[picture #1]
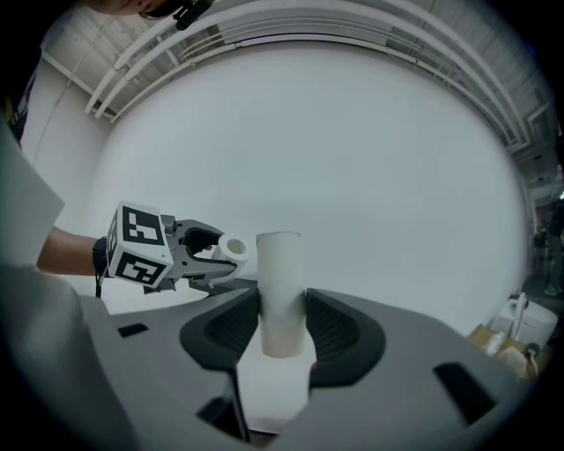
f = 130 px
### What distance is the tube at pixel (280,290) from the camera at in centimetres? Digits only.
10.6

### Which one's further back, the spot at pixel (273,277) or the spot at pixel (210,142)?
spot at pixel (210,142)

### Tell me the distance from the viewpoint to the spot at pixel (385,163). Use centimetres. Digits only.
33.2

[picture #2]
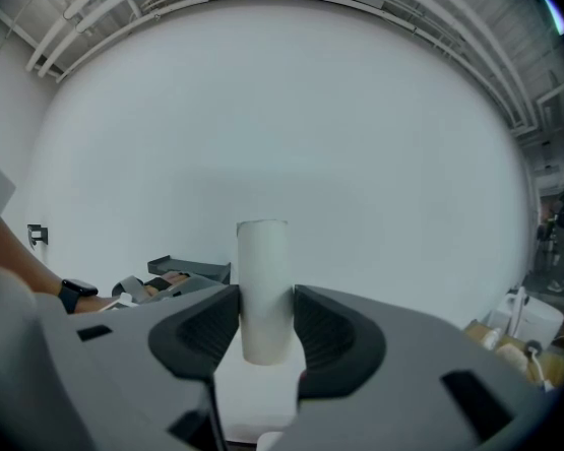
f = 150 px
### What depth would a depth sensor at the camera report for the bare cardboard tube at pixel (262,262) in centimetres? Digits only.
11.1

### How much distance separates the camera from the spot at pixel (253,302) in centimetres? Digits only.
10.8

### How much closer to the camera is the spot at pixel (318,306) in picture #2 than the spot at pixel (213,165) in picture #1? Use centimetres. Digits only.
31.2

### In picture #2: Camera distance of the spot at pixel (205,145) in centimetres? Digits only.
34.2

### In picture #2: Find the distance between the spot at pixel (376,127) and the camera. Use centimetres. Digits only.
38.4

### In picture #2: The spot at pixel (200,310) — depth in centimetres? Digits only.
6.7

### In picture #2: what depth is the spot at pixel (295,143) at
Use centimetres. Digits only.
36.3

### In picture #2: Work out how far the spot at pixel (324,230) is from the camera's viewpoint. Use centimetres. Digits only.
37.7

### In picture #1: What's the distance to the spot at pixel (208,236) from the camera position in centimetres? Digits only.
24.7

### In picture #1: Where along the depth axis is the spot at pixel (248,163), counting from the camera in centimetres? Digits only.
38.0

